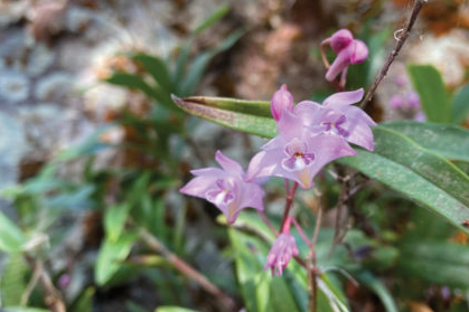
If I'm looking through this camera, how far away is the pink orchid flower near [297, 152]?

Approx. 110 mm.

Measure the straight-line distance from the flower cluster near [292, 151] to the pink orchid flower near [297, 152].

Approx. 1 mm.

Distance of the flower cluster near [292, 151] from the lens?

Approx. 110 mm.

